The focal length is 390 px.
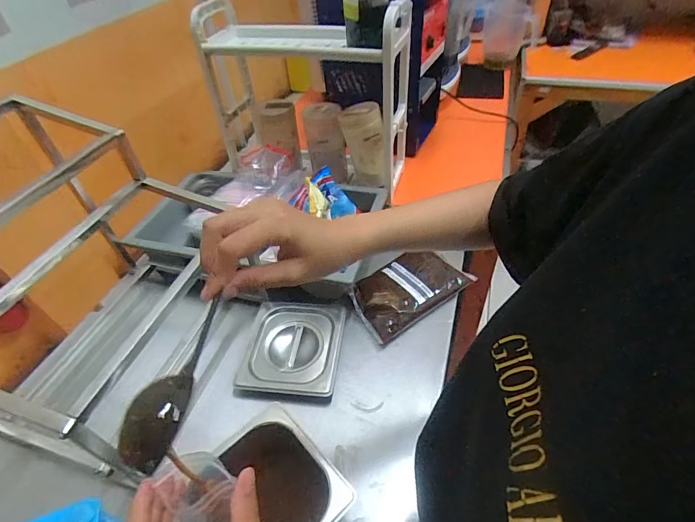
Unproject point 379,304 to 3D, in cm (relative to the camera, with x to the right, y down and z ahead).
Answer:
(5.9, 7.9, 71.8)

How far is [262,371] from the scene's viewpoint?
2.127 ft

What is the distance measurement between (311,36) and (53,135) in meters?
0.529

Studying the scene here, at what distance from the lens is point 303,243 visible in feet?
0.997

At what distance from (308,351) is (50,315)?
1.134m

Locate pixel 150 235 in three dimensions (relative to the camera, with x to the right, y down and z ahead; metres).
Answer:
(-0.395, -0.051, 0.785)

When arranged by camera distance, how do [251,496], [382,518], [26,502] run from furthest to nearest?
[26,502]
[382,518]
[251,496]

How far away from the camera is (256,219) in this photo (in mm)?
284

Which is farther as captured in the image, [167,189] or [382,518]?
[167,189]

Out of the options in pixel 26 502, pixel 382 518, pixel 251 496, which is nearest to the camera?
pixel 251 496

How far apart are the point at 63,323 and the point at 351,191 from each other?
46.79 inches

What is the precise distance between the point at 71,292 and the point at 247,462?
45.36 inches

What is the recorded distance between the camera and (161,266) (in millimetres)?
785

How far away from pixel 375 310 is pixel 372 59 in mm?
488

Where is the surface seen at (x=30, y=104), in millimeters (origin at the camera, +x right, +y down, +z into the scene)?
(-447, -221, 552)

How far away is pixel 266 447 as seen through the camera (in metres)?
0.516

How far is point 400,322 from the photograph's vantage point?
2.347 feet

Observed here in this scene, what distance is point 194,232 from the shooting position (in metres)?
0.759

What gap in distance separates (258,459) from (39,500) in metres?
0.390

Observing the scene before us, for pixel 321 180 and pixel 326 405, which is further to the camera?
pixel 321 180

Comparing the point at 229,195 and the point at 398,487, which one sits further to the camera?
the point at 229,195

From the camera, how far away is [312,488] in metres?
0.510

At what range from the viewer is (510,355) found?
0.276 m
